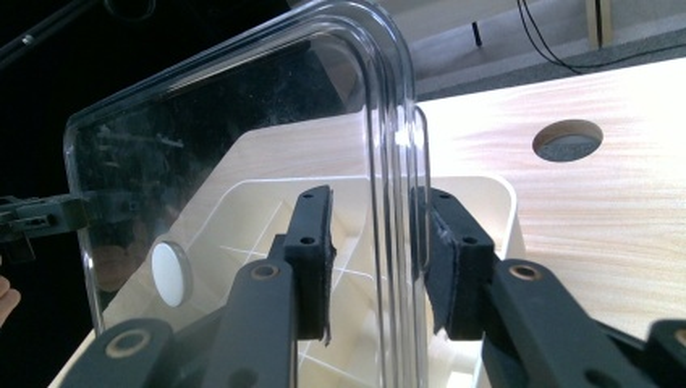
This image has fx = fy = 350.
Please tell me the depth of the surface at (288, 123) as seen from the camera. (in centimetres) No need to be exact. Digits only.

16

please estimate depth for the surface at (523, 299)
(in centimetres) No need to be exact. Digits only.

6

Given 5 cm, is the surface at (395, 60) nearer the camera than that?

No.

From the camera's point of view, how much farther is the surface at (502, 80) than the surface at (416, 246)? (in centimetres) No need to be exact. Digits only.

130

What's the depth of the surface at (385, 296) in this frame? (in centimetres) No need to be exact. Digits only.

9

